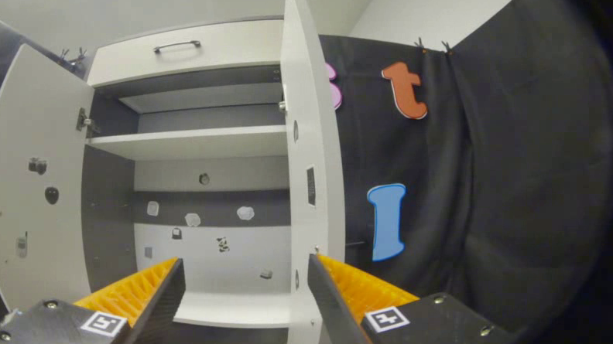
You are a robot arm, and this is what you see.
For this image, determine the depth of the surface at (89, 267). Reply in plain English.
The surface at (89, 267) sits about 35.4 cm away.

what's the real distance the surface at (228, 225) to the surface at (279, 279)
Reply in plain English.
Best guess: 24.6 cm.

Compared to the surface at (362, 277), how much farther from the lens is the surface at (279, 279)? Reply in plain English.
The surface at (279, 279) is farther by 56.6 cm.

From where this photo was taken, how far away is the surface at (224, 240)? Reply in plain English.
The depth is 68.3 cm.

